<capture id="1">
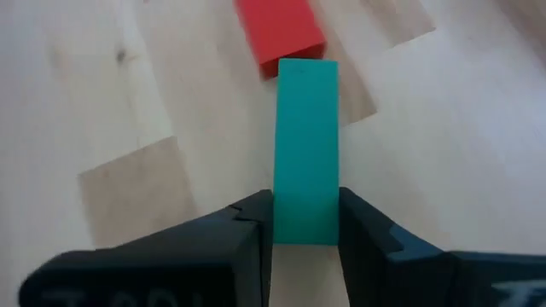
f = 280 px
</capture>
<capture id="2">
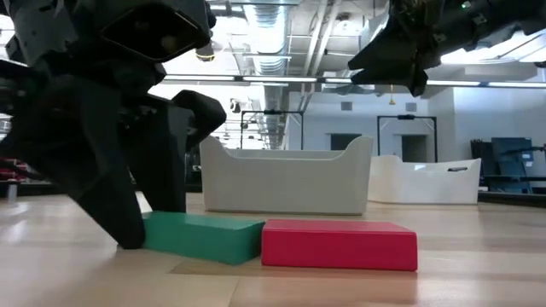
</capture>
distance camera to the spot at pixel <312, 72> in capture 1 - 10.1 centimeters.
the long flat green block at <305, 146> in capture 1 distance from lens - 9.6 centimeters.
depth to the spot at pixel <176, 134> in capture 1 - 12.1 centimeters.
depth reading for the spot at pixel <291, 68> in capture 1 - 10.1 centimeters.
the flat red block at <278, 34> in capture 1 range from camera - 11.6 centimeters.
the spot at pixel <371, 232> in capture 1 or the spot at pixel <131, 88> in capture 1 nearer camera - The spot at pixel <371, 232> in capture 1.
